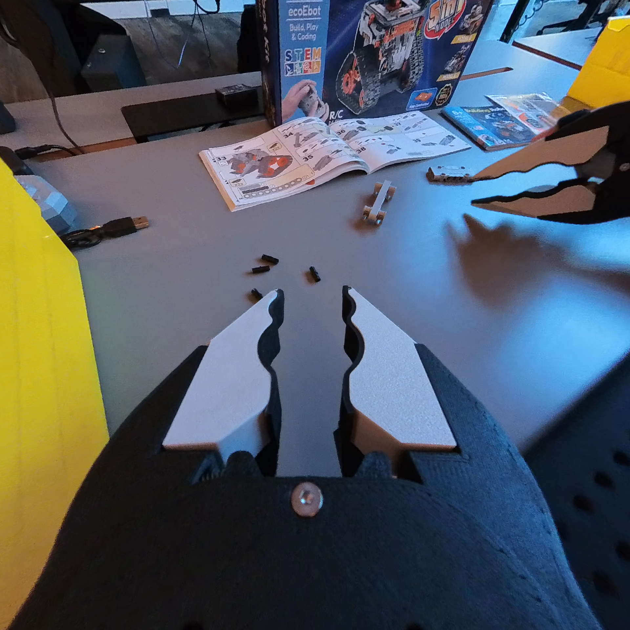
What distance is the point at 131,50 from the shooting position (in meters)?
1.270

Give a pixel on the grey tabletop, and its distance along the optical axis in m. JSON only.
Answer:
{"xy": [436, 315], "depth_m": 0.233}

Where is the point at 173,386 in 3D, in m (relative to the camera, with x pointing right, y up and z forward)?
(-0.042, -0.021, 0.079)

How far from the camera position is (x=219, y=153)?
341mm

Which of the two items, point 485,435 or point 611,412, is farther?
point 611,412

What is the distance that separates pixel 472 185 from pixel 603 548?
1.169 feet

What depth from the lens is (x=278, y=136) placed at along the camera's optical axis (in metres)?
0.353

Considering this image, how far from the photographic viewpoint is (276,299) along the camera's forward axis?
124 mm

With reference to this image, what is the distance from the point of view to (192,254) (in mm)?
252

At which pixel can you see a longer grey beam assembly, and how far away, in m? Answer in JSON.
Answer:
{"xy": [379, 201], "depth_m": 0.288}

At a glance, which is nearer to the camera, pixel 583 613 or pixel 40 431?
pixel 583 613

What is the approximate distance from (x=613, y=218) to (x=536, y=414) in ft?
0.666

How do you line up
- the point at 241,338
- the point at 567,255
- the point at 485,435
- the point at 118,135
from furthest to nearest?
the point at 118,135 > the point at 567,255 > the point at 241,338 > the point at 485,435

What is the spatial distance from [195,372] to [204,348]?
12mm

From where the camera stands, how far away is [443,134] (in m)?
0.407

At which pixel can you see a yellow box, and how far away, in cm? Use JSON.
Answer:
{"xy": [37, 341], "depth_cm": 13.2}

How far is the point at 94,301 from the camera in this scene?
21.8 cm

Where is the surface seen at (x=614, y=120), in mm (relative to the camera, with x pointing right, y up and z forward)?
(242, 157, 213)

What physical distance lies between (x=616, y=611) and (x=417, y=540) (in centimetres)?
17.9

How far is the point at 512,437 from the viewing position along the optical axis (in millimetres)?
182

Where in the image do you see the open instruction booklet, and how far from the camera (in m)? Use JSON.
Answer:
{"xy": [327, 153], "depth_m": 0.323}
